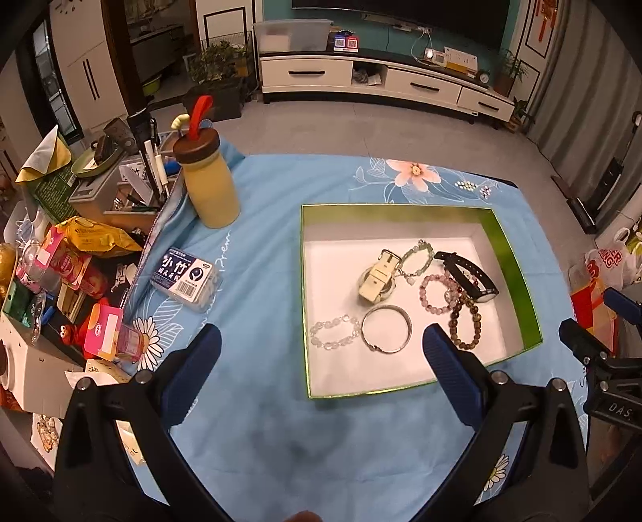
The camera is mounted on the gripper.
distance camera point (324,370)
In inches, please.
=> 9.7
Let me know the depth of point (206,358). In inches, please.
=> 3.6
Next, the distance between point (291,235) and point (324,370). In inches, please.
=> 7.2
